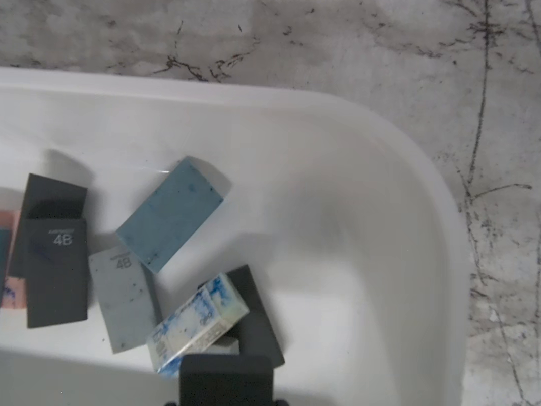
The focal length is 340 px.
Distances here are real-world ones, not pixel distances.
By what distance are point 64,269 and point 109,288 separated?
2.1cm

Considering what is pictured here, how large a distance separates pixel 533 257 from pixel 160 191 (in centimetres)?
17.0

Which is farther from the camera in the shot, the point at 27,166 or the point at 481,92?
the point at 481,92

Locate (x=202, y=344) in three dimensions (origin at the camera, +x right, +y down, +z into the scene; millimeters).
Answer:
(-28, 54, 133)

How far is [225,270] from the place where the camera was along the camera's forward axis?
0.519 feet

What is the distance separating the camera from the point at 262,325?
15.0 cm

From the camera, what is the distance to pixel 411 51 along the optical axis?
0.571ft

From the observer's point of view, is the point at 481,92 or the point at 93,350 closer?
the point at 93,350

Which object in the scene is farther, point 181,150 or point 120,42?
point 120,42

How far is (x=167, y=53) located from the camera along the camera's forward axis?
0.557 ft

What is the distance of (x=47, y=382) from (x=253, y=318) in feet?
0.358

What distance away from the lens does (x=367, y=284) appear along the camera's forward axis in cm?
16.0

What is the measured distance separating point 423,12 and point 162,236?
155mm

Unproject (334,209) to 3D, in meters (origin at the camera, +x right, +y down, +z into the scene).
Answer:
(0.027, 0.003, 0.157)

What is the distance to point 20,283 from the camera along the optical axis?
0.144 meters

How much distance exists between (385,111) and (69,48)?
0.524 ft

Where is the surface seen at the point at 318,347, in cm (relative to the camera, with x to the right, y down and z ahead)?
(2.1, 6.3, 15.8)

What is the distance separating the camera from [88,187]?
6.09 inches

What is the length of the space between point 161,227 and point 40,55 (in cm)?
11.0

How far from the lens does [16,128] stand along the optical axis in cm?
13.3

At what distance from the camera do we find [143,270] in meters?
0.149
